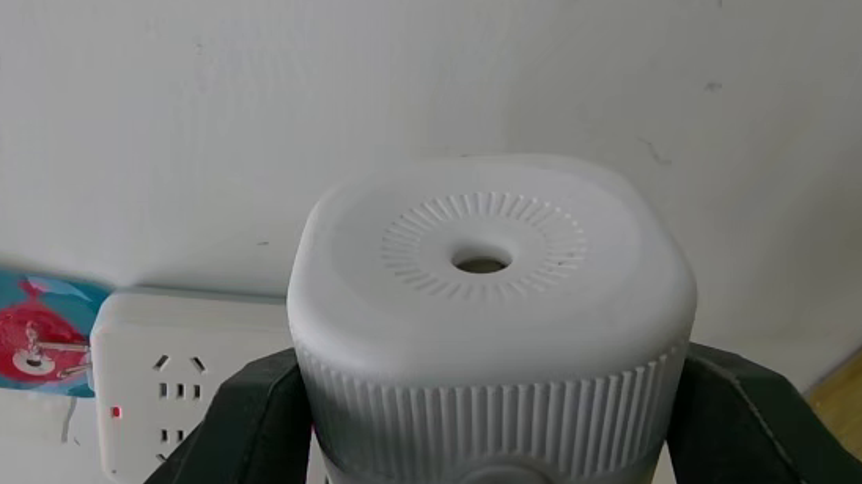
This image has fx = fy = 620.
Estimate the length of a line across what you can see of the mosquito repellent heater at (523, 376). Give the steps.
True size: about 5.1 cm
Opposite edges: (317, 430), (687, 334)
Apparent size = sqrt((687 - 317)^2 + (430 - 334)^2) = 382 px
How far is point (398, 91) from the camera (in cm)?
19.7
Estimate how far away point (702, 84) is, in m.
0.208
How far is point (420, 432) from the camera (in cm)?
7.6
